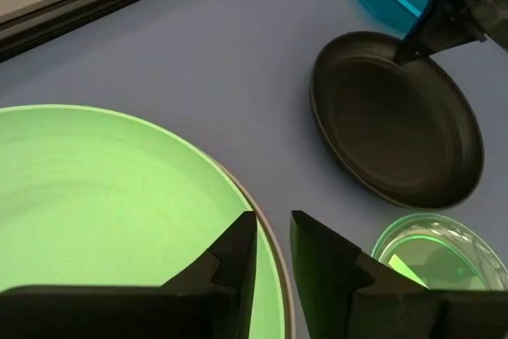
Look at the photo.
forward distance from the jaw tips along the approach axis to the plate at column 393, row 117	0.233 m.
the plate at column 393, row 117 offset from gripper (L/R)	Right by 0.150 m.
